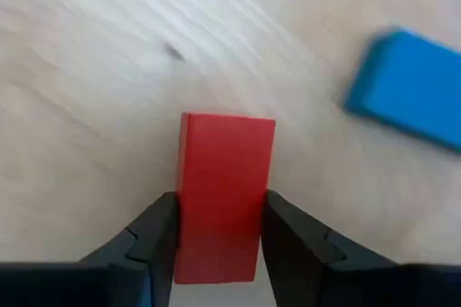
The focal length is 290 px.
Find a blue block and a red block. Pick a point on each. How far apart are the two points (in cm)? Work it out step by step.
Blue block: at (423, 88), depth ≈ 10.0 cm
Red block: at (224, 198), depth ≈ 10.3 cm
Offset in the image plane ≈ 7.8 cm
Depth offset = 10.3 - 10.0 = 0.3 cm
Total distance = sqrt(offset in the image plane^2 + depth offset^2) = sqrt(7.8^2 + 0.3^2) = 7.8 cm
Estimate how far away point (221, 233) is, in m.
0.104
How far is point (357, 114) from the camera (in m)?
0.112
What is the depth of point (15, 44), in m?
0.110
